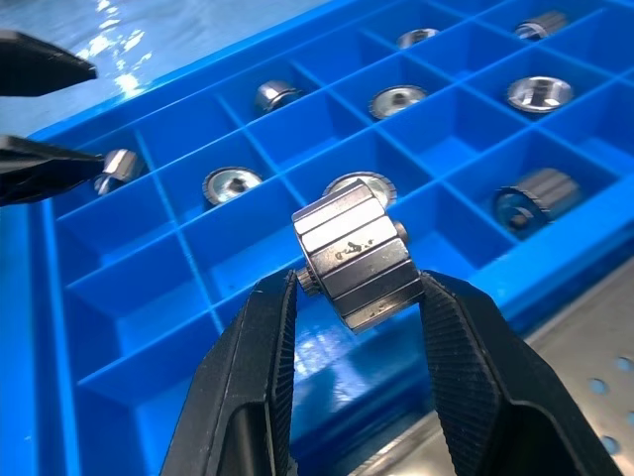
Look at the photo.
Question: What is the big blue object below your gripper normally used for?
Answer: Sorting and storing small parts

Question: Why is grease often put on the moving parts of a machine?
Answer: It reduces friction and wear between the parts.

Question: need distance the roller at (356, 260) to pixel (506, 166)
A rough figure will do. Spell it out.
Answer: Thirteen centimetres

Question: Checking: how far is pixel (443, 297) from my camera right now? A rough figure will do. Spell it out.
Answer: Eight centimetres

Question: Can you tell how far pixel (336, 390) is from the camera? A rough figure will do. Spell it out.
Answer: Eleven centimetres

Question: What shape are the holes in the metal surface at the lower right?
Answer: Round

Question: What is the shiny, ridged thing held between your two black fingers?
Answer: It is a metal part with flat, grooved sides and a short stub at each end.

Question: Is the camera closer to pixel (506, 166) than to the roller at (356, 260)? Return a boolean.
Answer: False

